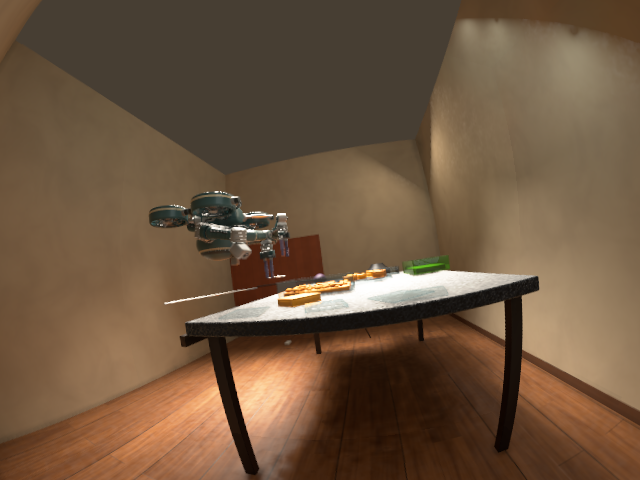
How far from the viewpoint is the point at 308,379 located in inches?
70.74

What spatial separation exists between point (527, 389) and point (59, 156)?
11.054ft

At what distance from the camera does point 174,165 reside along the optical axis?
256.2 cm

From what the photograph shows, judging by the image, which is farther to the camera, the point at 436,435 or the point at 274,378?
the point at 274,378

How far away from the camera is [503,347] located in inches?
60.61

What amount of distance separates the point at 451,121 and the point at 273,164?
2593 millimetres

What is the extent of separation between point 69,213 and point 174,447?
1687 millimetres

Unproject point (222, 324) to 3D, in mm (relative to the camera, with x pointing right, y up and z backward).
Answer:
(-307, -266, -731)

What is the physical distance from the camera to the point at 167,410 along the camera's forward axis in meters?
1.232

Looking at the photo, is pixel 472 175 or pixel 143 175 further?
pixel 143 175

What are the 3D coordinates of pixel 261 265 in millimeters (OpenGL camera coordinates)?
(-840, -366, -3574)

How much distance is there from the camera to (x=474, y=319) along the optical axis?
7.137ft

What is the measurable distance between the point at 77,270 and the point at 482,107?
317.7 centimetres

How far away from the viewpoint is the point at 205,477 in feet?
2.190

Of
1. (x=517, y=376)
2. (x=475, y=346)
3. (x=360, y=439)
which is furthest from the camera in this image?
(x=475, y=346)

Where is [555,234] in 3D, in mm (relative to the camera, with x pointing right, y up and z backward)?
(1262, 29, -948)

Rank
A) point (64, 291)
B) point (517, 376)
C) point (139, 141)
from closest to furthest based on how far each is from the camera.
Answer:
point (517, 376)
point (64, 291)
point (139, 141)

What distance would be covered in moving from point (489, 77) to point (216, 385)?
3.073 metres

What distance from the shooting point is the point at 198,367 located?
2.151 m

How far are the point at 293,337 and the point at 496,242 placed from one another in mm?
2664

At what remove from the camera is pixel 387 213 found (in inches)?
132.60

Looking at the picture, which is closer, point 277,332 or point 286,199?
point 277,332

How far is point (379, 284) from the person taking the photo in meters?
1.415
